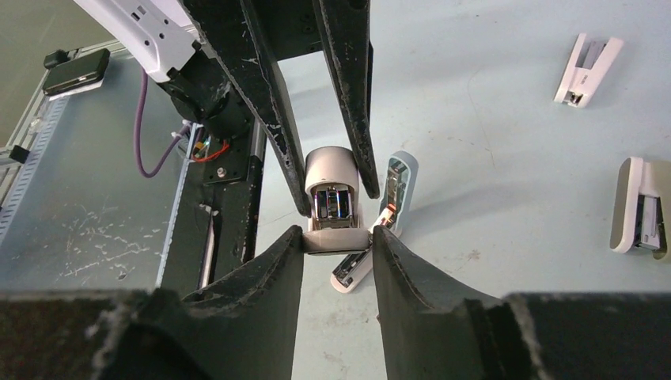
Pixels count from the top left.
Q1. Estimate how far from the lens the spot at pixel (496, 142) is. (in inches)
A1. 17

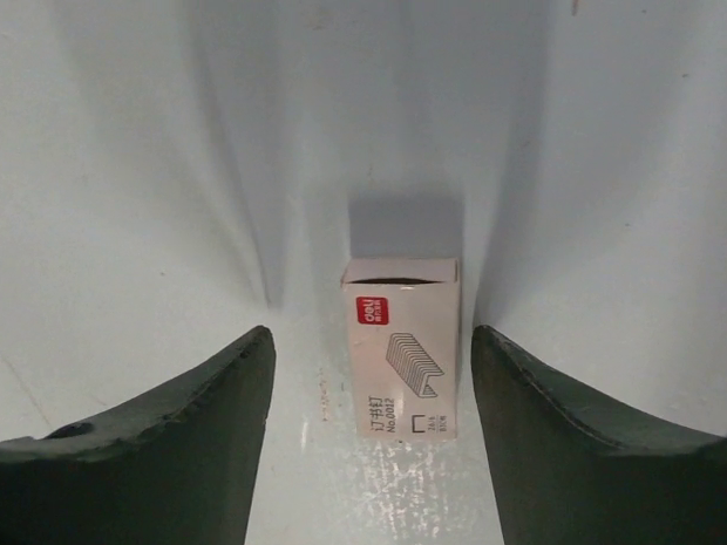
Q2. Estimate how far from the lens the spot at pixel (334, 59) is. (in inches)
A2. 5

